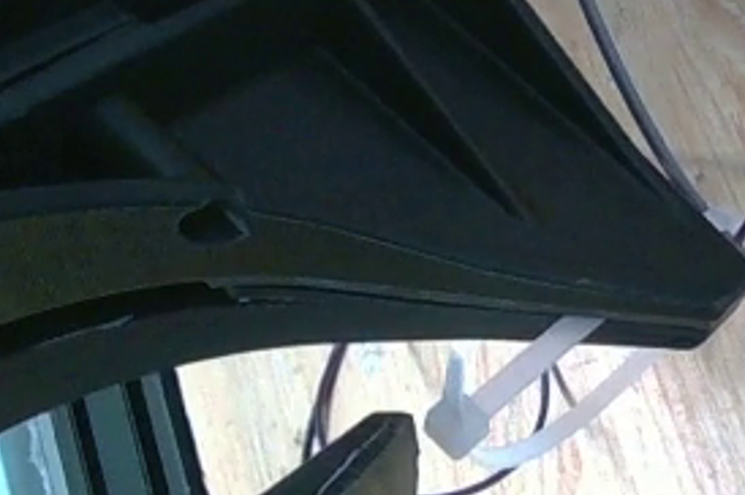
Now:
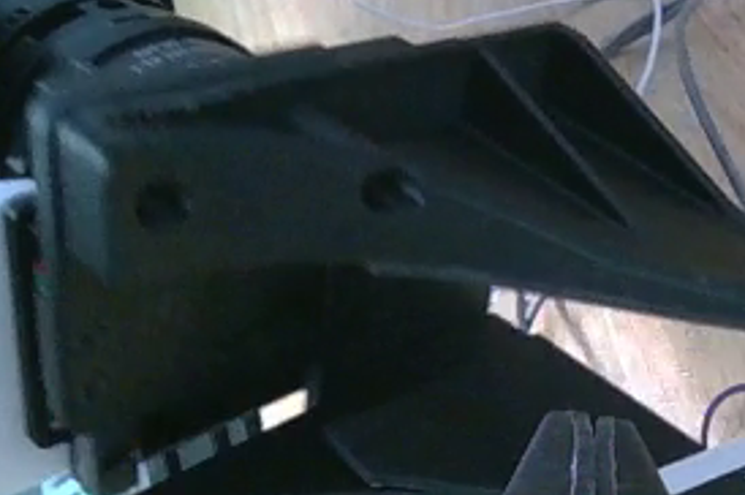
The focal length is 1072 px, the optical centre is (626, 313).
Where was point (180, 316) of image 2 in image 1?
moved
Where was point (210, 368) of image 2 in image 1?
moved
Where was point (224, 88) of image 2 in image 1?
moved
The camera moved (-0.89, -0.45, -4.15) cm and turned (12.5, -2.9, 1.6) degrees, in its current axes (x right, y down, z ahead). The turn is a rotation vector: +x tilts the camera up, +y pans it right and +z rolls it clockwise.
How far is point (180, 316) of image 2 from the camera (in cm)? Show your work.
Match in image 1: it moved, so can't triangulate
Depth ≈ 17.2 cm
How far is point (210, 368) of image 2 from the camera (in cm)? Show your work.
Match in image 1: it moved, so can't triangulate
Depth ≈ 18.2 cm
